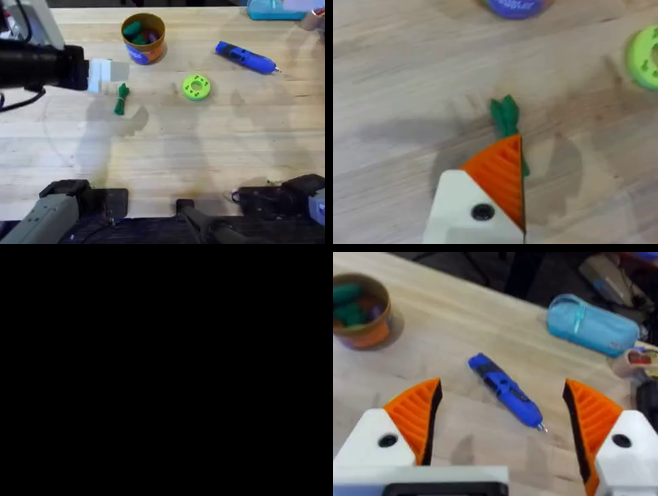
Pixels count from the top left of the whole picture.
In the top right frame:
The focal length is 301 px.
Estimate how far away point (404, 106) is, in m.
0.358
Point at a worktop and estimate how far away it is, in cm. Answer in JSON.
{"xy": [359, 120], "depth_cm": 34.1}
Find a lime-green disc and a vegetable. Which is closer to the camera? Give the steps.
Lime-green disc: at (656, 55), depth ≈ 46.2 cm
Vegetable: at (505, 116), depth ≈ 37.6 cm
Compare the depths: 37.6 < 46.2
Answer: vegetable
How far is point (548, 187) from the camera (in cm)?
39.1
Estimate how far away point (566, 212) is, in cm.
39.4
